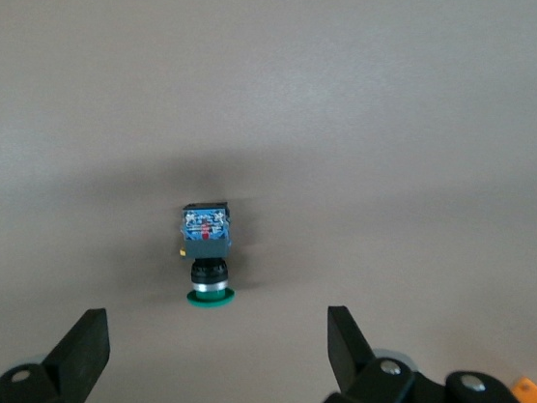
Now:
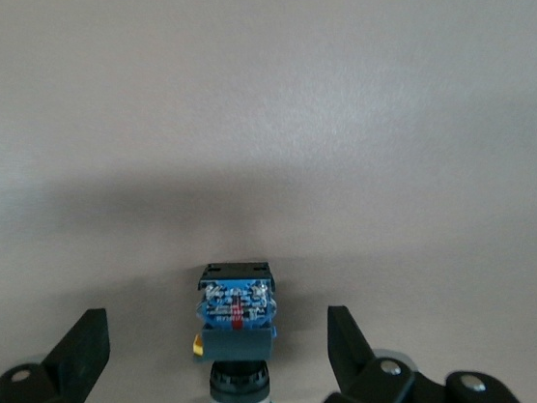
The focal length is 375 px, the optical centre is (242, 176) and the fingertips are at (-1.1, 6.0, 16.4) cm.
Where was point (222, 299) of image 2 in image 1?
[196, 221]
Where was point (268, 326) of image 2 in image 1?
[224, 237]
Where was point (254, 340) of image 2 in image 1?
[216, 245]
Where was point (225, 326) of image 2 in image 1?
[198, 237]
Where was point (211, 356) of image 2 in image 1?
[190, 256]
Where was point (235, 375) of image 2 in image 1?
[205, 267]
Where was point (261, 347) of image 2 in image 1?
[220, 249]
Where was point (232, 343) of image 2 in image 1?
[203, 248]
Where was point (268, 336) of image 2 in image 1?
[224, 243]
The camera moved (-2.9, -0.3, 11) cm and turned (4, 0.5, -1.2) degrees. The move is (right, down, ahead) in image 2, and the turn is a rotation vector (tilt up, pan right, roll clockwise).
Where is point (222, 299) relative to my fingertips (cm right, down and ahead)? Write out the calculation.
Match in image 1: (196, 221)
Lens distortion: small
Corrected for the turn = (196, 221) rotated by (-4, -0.5, 1.2) degrees = (191, 247)
Parallax in y = 247 - 299 = -52 px
Pixels from centre = 247 - 176 = 71 px
Depth = (focal length * move down - pixels from centre * move ahead) / parallax = (375 * (-0.3) - 71 * 11) / (-52) = (-112.5 - 781) / (-52) = -893.5 / (-52) = 17.2 cm
Right of the camera = (x - centre x) * depth / focal length = (222 - 242) * 17.2 / 375 = -0.9 cm
Down from the camera = (y - centre y) * depth / focal length = (299 - 176) * 17.2 / 375 = 5.6 cm
Offset = (right, down, depth) - fingertips = (-0.9, 5.6, 17.2) - (-1.1, 6.0, 16.4) = (0.2, -0.4, 0.8) cm
Is that point where the fingertips would close? maybe
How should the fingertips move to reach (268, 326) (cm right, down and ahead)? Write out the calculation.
Match in image 1: (224, 237)
Lens distortion: small
Corrected for the turn = (224, 237) rotated by (-4, -0.5, 1.2) degrees = (219, 264)
Parallax in y = 264 - 326 = -62 px
Pixels from centre = 264 - 176 = 88 px
Depth = (focal length * move down - pixels from centre * move ahead) / parallax = (375 * (-0.3) - 88 * 11) / (-62) = (-112.5 - 968) / (-62) = -1080.5 / (-62) = 17.4 cm
Right of the camera = (x - centre x) * depth / focal length = (268 - 242) * 17.4 / 375 = 1.2 cm
Down from the camera = (y - centre y) * depth / focal length = (326 - 176) * 17.4 / 375 = 7.0 cm
Offset = (right, down, depth) - fingertips = (1.2, 7.0, 17.4) - (-1.1, 6.0, 16.4) = (2.3, 1.0, 1.0) cm
Is that point where the fingertips would close? maybe
